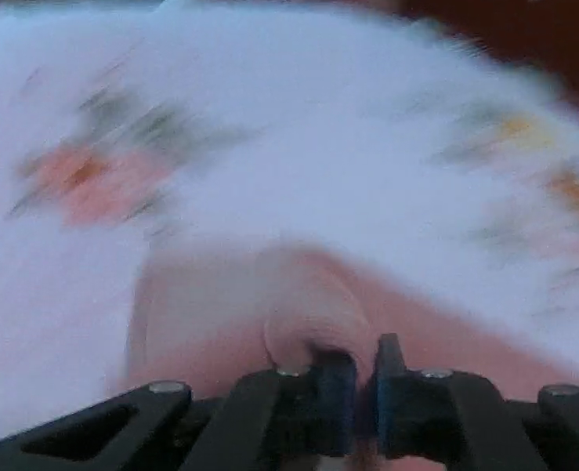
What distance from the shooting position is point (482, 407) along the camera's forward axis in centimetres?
8.9

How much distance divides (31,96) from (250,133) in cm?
10.6

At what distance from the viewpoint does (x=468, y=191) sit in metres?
0.29

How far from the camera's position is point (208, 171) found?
9.36 inches

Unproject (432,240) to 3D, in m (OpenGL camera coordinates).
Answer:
(0.062, -0.002, -0.246)

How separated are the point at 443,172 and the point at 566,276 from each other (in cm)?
8.5

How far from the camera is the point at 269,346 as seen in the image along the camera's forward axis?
5.62 inches

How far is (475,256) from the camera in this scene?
244mm

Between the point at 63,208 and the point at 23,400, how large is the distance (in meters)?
0.08

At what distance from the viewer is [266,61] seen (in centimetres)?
34.4

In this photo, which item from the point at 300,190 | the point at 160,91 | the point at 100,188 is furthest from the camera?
the point at 160,91

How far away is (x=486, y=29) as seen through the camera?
1.38m

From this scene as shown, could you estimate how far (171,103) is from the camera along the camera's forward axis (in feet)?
0.89

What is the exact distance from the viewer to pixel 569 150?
14.89 inches

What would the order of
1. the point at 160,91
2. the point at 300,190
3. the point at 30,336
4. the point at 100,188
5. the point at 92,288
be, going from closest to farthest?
the point at 30,336 → the point at 92,288 → the point at 100,188 → the point at 300,190 → the point at 160,91

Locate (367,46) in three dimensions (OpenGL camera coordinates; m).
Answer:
(0.057, 0.143, -0.422)

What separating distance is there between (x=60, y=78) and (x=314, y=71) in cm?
15.9

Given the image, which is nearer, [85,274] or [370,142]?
[85,274]

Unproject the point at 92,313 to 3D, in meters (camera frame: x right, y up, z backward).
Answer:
(-0.060, -0.024, -0.168)

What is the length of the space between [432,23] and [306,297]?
148.7 cm

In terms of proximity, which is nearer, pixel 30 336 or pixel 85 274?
pixel 30 336

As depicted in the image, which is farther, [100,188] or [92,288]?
[100,188]

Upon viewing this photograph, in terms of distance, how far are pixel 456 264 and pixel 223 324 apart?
0.12m
